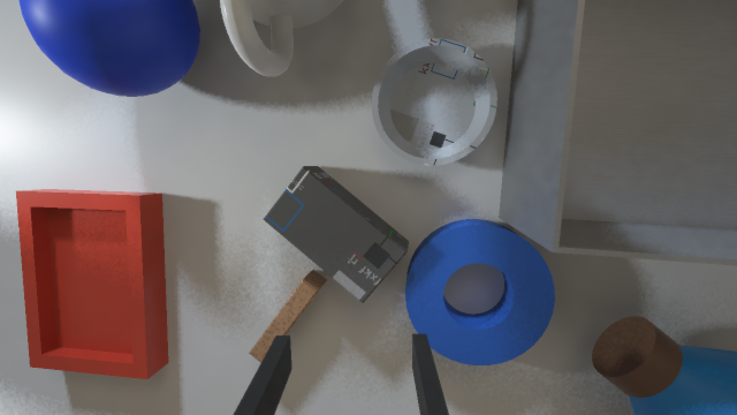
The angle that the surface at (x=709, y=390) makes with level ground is 40 deg.
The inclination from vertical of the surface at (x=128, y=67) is 27 deg.
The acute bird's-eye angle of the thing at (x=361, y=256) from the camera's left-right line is 39 deg.
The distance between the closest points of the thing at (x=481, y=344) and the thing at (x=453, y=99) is 0.03m.
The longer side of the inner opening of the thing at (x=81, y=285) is 0.08m.
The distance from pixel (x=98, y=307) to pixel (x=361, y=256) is 0.16m.
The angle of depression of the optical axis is 80 deg.
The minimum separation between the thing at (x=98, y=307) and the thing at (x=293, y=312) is 0.06m.
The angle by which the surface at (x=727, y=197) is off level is 0 deg.
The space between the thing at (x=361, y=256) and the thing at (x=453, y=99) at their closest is 0.03m.
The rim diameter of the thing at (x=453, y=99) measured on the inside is 0.05m.
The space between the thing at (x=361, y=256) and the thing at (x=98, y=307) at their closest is 0.07m.
